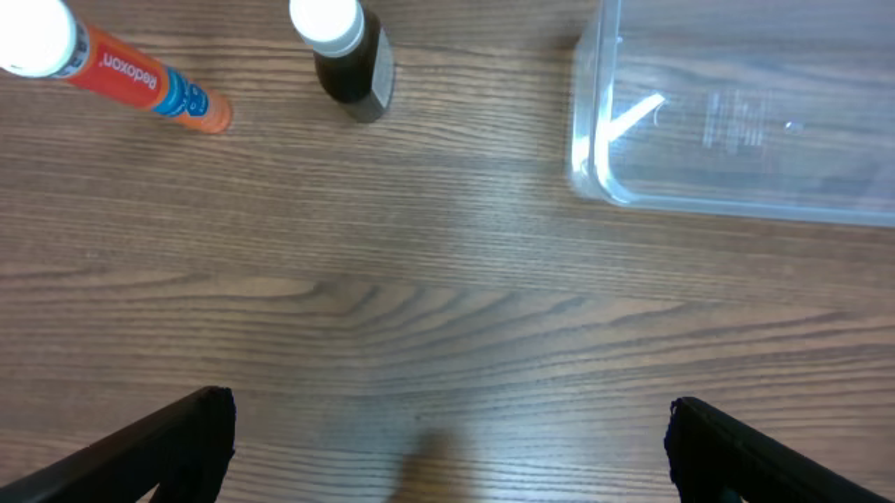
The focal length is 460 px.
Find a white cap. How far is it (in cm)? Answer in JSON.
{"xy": [327, 20], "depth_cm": 19.6}
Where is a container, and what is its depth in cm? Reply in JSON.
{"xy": [734, 91], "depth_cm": 30.1}
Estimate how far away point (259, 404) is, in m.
0.320
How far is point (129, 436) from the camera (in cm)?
6.9
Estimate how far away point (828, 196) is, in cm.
30.5
